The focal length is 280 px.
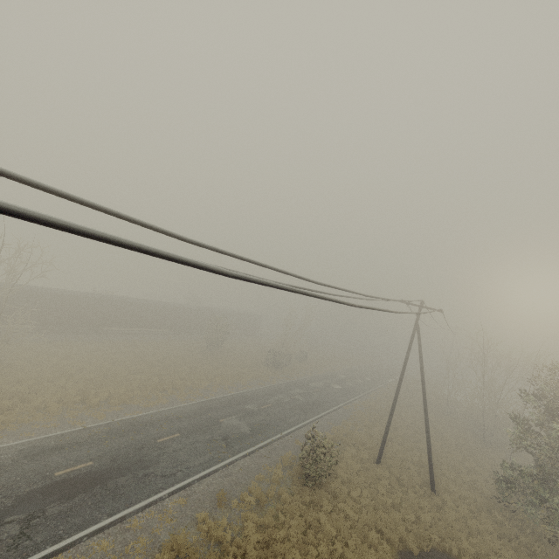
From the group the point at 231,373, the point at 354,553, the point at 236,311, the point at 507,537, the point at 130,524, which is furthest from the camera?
the point at 236,311

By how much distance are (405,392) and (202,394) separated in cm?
3134

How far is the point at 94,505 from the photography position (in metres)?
11.6

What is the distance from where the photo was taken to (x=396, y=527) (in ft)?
47.3

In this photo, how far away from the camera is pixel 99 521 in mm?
10984

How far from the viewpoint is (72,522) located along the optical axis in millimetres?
10648

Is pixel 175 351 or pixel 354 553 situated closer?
pixel 354 553

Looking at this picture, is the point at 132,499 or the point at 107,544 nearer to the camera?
the point at 107,544

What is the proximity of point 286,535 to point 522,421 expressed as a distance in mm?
14306

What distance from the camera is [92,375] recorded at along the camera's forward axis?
2380 cm

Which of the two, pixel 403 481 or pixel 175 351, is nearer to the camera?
pixel 403 481

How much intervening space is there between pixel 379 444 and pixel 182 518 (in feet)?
56.4

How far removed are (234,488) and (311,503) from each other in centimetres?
424

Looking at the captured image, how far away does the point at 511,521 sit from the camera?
55.0 ft

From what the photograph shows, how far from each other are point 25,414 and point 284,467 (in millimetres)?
15927

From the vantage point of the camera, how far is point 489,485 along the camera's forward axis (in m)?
20.4

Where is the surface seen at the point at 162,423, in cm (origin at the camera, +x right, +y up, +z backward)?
(-793, -969, -1886)

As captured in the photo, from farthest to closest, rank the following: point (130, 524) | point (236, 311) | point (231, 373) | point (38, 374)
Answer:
point (236, 311), point (231, 373), point (38, 374), point (130, 524)

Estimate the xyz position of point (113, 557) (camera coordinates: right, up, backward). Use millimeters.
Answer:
(-5825, -9790, -9836)

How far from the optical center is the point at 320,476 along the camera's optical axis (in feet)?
51.5

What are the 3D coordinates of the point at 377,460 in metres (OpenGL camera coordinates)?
(7.05, -13.01, -20.06)
